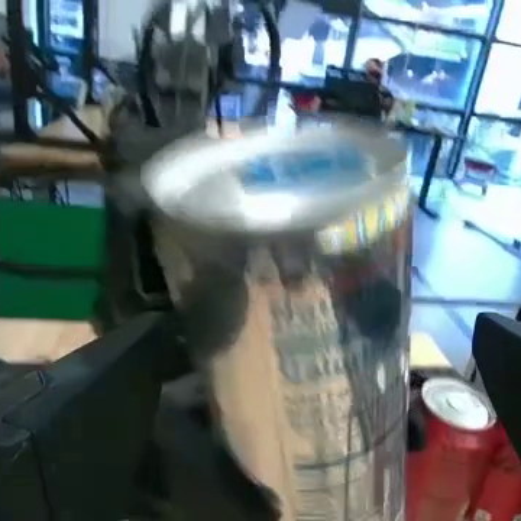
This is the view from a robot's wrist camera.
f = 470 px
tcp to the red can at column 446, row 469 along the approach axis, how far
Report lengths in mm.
159 millimetres.

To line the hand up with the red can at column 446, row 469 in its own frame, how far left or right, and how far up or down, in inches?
Right: 4.0 inches / down: 7.9 inches.

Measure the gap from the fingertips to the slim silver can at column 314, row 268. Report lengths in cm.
1.9 centimetres.

